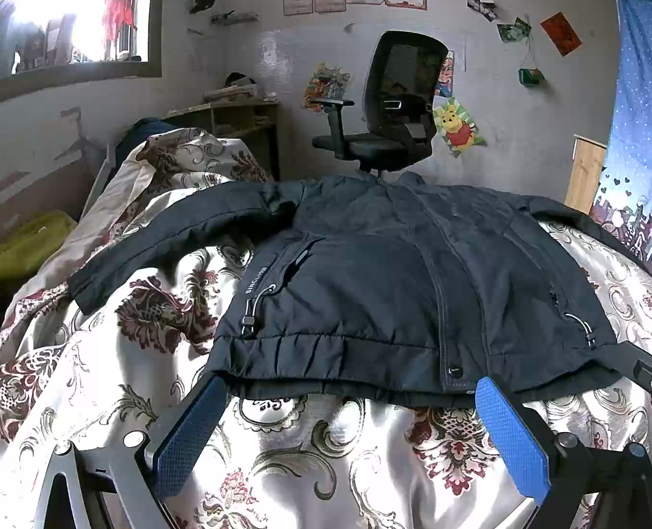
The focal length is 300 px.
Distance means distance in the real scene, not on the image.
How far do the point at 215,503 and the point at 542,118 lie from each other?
102.99 inches

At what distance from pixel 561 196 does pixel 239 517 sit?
2828 mm

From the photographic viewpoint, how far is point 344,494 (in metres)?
0.174

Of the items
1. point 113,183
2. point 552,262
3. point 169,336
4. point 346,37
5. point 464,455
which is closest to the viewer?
point 464,455

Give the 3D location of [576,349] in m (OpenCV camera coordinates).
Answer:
(0.291, 0.093, 0.242)

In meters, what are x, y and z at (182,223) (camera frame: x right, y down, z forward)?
(-0.232, -0.069, 0.437)

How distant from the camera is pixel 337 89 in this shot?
1.741m

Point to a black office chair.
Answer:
[395,108]

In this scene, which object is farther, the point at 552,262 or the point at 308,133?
the point at 308,133

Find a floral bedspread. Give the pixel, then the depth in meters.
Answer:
(326,470), 0.189 meters

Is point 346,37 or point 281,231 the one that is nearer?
point 281,231

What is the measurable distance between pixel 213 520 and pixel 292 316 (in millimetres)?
178

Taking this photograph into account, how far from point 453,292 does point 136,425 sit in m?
0.325

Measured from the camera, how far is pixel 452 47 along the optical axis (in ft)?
4.882

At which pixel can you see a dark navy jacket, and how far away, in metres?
(395,282), 0.282 metres

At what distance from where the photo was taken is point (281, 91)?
1761mm

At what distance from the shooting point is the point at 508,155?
183.0 centimetres

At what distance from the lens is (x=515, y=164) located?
1852 mm

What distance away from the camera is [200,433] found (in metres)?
0.080

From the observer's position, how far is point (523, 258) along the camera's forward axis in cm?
33.4
